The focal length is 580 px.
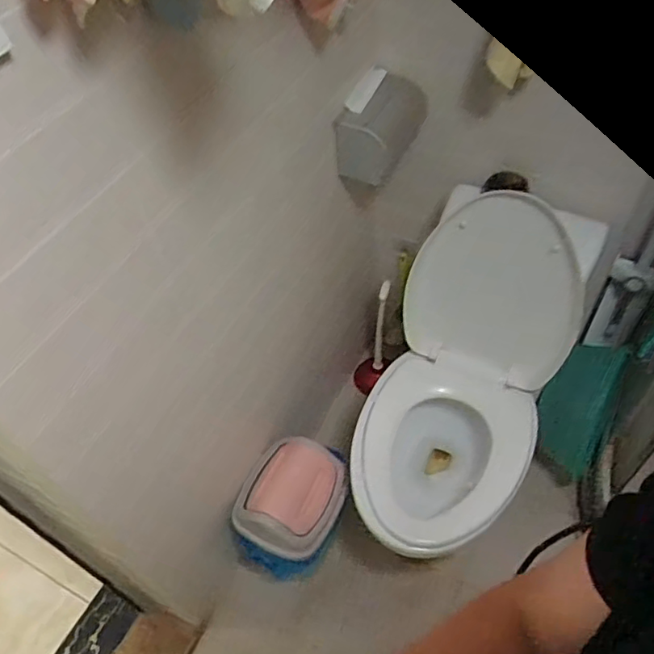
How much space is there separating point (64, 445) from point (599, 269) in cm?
119.5

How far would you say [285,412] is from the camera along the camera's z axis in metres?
1.716

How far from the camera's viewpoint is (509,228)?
1.096 metres

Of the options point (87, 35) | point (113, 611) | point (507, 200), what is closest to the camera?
point (87, 35)

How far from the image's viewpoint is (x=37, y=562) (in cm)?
151.6

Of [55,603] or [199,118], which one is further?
[55,603]

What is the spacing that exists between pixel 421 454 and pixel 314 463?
28.8 centimetres

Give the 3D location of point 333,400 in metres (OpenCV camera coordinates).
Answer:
(0.018, 0.223, 1.747)

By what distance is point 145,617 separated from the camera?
4.527 ft

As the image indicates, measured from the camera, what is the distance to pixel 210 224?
141.5cm

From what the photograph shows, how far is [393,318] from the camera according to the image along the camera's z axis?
64.14 inches

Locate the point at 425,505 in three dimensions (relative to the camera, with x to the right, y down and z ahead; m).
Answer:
(0.248, 0.451, 1.465)

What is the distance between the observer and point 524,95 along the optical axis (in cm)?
94.9

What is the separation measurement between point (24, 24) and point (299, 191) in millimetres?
845

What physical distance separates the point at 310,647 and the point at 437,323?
83.2cm

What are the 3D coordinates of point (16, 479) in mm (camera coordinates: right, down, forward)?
(-432, 212, 804)

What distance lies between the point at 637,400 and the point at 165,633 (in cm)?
120.1

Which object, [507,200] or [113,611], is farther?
[113,611]

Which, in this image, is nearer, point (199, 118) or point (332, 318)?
point (199, 118)

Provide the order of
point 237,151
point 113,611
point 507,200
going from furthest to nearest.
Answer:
point 113,611 > point 237,151 > point 507,200

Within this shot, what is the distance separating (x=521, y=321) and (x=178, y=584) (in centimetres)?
102.7

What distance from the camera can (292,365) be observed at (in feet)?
5.504

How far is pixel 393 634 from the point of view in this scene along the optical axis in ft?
4.535
